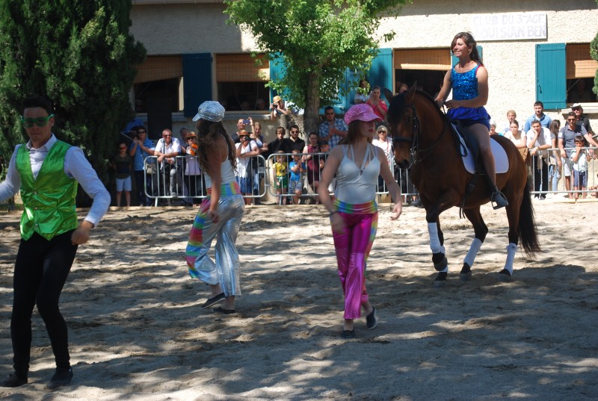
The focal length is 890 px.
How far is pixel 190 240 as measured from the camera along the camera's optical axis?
8055 mm

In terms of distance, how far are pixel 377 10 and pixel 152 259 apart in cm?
871

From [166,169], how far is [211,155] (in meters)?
10.2

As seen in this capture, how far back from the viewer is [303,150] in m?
17.6

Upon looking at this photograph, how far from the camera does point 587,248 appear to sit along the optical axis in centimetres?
1141

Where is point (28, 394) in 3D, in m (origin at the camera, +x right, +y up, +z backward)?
(-1.74, -1.25, -5.71)

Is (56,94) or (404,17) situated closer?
(56,94)

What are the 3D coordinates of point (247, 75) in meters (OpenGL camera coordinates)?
(-1.26, 3.02, -21.55)

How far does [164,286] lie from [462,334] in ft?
12.5

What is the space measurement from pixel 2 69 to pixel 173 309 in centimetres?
1093

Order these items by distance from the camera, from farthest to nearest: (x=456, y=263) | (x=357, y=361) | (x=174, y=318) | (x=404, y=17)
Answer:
(x=404, y=17) > (x=456, y=263) > (x=174, y=318) > (x=357, y=361)

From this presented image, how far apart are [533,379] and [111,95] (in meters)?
13.7

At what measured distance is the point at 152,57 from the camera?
21781 mm

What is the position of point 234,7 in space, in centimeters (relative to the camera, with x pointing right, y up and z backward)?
(-129, 385, -1781)

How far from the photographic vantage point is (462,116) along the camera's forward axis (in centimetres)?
970

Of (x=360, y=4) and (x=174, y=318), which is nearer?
(x=174, y=318)

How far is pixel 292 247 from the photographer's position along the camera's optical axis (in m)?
12.3

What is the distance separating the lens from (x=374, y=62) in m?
20.8

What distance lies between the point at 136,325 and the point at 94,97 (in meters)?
10.9

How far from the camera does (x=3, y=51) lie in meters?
17.4

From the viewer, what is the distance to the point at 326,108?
60.1ft

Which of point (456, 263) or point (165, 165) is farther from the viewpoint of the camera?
point (165, 165)

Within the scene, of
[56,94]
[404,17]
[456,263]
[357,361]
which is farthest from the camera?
[404,17]
